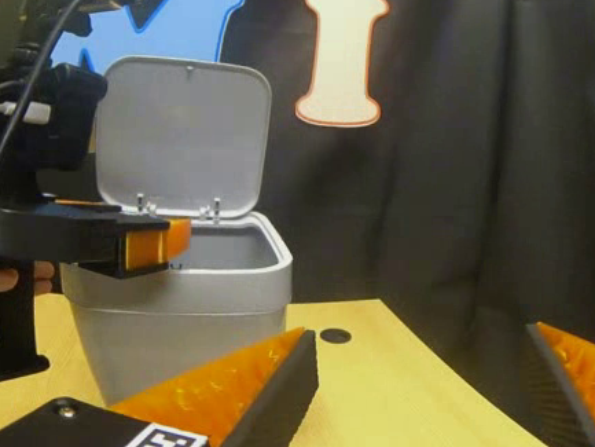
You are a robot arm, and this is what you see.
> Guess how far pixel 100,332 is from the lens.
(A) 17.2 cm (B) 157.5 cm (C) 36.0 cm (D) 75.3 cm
C
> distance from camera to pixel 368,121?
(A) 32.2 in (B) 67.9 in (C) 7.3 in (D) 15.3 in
A
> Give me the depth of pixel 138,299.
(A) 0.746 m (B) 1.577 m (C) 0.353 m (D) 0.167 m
C
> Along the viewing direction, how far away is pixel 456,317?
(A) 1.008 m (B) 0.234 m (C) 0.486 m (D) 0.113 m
A
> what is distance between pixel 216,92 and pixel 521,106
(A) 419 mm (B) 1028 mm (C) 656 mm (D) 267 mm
C
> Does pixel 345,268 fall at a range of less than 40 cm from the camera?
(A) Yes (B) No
B
